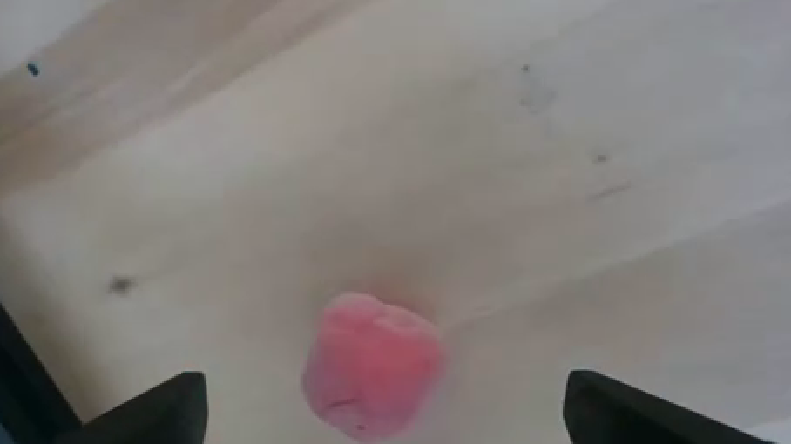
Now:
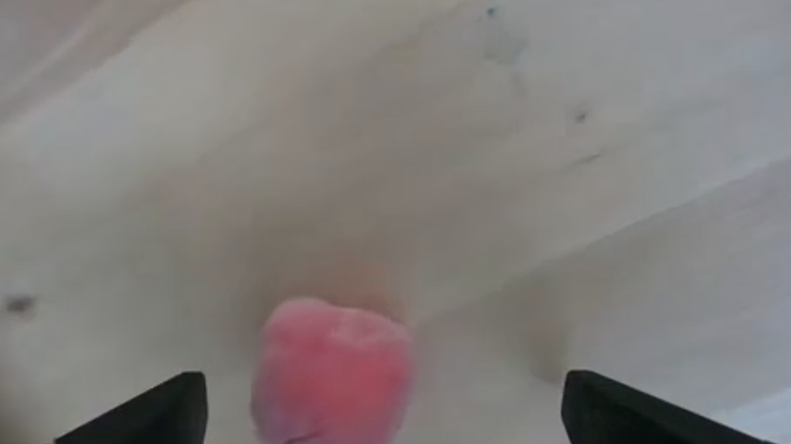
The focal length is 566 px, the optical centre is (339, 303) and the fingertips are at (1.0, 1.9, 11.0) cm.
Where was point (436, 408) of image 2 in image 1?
[461, 403]
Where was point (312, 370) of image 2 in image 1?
[358, 346]
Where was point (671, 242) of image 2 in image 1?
[684, 271]
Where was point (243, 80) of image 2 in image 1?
[325, 113]
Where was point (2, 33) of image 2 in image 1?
[141, 67]
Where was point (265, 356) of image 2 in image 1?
[320, 333]
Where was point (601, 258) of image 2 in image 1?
[617, 280]
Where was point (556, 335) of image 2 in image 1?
[573, 347]
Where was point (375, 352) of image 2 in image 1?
[412, 339]
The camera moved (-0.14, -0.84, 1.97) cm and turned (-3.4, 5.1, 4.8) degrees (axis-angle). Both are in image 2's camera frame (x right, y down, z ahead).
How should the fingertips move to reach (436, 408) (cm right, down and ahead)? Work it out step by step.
In image 1: (461, 403)
Lens distortion: small
Without the rotation = (461, 403) rotated by (3.4, -5.1, -4.8) degrees = (415, 359)
Disparity in y = 359 − 408 = -49 px
Pixels from centre = 359 − 303 = 56 px
Depth = (focal length × move down − pixels from centre × move ahead) / disparity = (566 × (-0.84) − 56 × 1.97) / (-49) = (-475.44 − 110.32) / (-49) = -585.76 / (-49) = 12.0 cm
Right of the camera = (x − centre x) × depth / focal length = (436 − 339) × 12.0 / 566 = 2.1 cm
Down from the camera = (y − centre y) × depth / focal length = (408 − 303) × 12.0 / 566 = 2.2 cm
Offset = (right, down, depth) − fingertips = (2.1, 2.2, 12.0) − (1.0, 1.9, 11.0) = (1.1, 0.3, 1.0) cm
Between the fingers? maybe
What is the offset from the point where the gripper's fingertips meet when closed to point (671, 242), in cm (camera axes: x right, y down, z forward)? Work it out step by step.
In image 1: (684, 271)
Lens distortion: small
Without the rotation = (684, 271) rotated by (3.4, -5.1, -4.8) degrees = (615, 214)
Disparity in x = 615 − 671 = -56 px
Pixels from centre = 615 − 339 = 276 px
Depth = (focal length × move right − pixels from centre × move ahead) / disparity = (566 × (-0.14) − 276 × 1.97) / (-56) = (-79.24 − 543.72) / (-56) = -622.96 / (-56) = 11.1 cm
Right of the camera = (x − centre x) × depth / focal length = (671 − 339) × 11.1 / 566 = 6.5 cm
Down from the camera = (y − centre y) × depth / focal length = (242 − 303) × 11.1 / 566 = -1.2 cm
Offset = (right, down, depth) − fingertips = (6.5, -1.2, 11.1) − (1.0, 1.9, 11.0) = (5.5, -3.1, 0.1) cm
Between the fingers? no
